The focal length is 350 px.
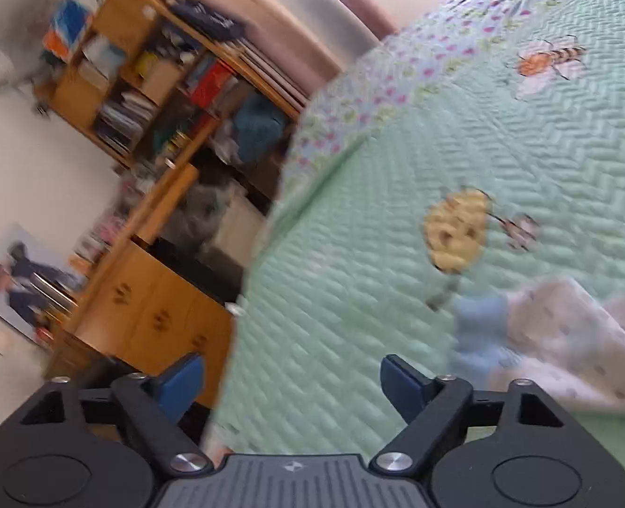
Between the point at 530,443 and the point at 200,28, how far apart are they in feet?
6.561

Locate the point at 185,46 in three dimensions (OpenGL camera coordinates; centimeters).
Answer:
(-66.1, 113.6, -156.6)

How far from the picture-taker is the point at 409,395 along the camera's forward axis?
0.119 m

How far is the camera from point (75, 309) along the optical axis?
817 millimetres

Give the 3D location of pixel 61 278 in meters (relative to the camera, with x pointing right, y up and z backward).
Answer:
(-1.108, -0.091, -1.265)

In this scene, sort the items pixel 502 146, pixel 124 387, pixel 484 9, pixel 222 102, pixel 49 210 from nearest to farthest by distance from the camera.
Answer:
pixel 124 387 → pixel 502 146 → pixel 484 9 → pixel 49 210 → pixel 222 102

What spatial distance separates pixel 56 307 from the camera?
3.698 feet

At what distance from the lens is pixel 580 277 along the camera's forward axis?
0.176 m

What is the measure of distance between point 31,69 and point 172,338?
2258 millimetres

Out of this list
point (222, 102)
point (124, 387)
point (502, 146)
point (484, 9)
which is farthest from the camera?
point (222, 102)

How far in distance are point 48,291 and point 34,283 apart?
0.094 metres

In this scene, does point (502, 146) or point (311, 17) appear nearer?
point (502, 146)

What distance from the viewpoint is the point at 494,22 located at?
521mm

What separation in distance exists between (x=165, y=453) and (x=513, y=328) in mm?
210

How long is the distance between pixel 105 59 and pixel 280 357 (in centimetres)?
205.2

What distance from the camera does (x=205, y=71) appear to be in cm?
160.7

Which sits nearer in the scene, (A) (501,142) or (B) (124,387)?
(B) (124,387)

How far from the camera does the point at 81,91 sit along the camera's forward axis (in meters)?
1.632

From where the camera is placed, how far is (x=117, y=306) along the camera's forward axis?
0.953 m

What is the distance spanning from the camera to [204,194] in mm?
1836

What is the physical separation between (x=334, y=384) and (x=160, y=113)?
199.6cm

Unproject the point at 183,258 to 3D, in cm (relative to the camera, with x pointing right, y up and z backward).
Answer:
(-53.5, -1.4, -139.1)

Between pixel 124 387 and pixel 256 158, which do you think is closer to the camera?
pixel 124 387
